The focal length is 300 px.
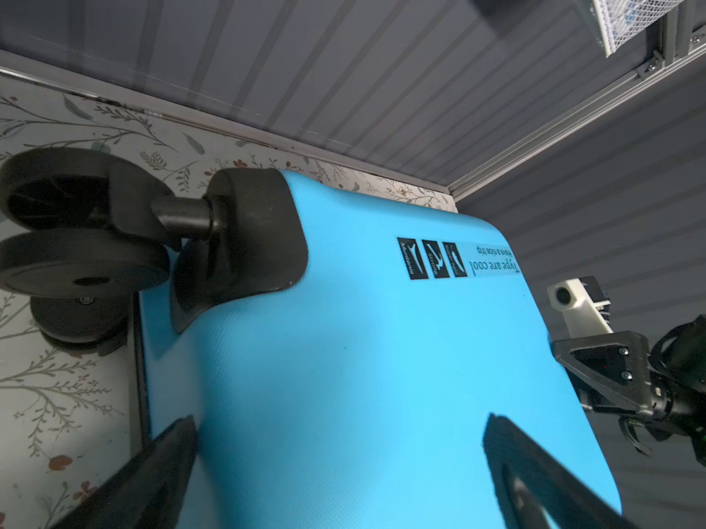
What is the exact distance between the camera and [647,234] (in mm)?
610

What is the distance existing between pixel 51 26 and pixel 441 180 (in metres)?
0.760

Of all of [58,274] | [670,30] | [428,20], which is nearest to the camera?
[58,274]

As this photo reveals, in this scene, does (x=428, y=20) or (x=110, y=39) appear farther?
(x=428, y=20)

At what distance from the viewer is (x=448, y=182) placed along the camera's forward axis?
850mm

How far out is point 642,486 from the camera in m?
0.625

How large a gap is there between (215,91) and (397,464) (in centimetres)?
43.4

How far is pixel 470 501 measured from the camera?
0.474 feet

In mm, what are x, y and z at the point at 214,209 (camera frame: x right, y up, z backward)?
(-55, 20, -115)

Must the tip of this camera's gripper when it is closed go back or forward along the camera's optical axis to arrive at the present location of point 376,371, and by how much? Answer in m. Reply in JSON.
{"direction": "forward", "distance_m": 0.040}

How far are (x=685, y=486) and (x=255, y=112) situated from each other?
3.232 ft

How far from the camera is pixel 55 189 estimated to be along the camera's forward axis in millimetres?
96

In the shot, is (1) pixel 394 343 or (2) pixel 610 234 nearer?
(1) pixel 394 343

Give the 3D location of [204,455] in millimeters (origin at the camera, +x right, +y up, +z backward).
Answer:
(-41, -49, -80)

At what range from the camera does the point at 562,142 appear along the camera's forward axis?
705 mm

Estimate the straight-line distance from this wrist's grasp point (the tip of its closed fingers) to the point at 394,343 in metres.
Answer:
0.062

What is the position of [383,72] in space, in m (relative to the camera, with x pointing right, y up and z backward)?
(0.044, 0.260, -0.431)

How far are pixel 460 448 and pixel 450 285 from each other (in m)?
0.092

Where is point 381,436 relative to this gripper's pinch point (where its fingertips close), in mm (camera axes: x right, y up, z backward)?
(16, -15, -28)

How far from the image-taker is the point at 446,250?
0.222 m

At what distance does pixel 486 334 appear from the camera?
8.55 inches

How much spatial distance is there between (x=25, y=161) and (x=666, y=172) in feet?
2.863

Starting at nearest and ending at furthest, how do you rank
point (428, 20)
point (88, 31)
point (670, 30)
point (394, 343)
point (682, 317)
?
point (394, 343), point (88, 31), point (428, 20), point (670, 30), point (682, 317)

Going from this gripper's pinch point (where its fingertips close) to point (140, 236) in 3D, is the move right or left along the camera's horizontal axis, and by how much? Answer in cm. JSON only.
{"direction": "left", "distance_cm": 6.7}

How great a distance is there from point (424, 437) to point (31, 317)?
0.287 m

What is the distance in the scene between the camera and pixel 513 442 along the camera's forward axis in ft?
0.270

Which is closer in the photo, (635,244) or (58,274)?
(58,274)
